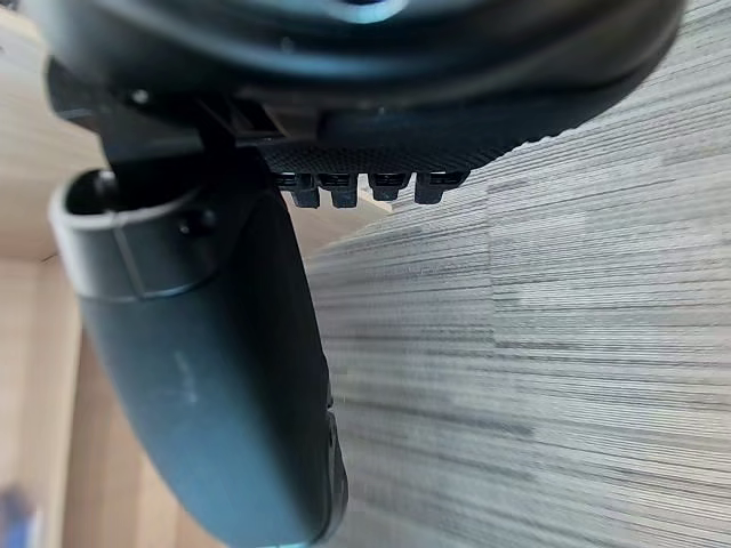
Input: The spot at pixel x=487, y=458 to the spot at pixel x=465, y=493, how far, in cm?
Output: Just about 7.7 cm.
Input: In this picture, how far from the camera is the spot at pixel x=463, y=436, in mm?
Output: The depth is 599 mm.
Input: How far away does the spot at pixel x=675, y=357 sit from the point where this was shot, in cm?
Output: Close to 43.7 cm.
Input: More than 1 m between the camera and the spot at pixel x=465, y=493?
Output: No
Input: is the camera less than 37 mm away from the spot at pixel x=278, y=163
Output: No
